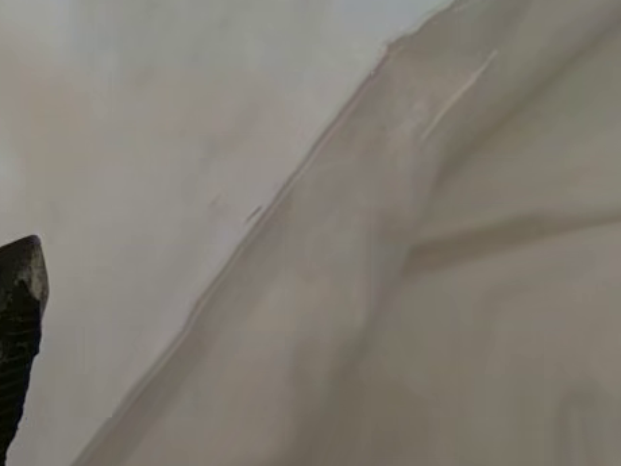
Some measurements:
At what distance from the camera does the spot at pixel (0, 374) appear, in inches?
4.2 inches
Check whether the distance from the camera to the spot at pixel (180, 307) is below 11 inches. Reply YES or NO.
YES
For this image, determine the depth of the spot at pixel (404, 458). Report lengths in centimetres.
19.2 centimetres
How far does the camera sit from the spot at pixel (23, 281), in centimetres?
11.9 centimetres
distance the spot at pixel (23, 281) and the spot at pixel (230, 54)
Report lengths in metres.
0.089 metres
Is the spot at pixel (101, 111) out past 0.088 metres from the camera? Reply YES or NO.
YES
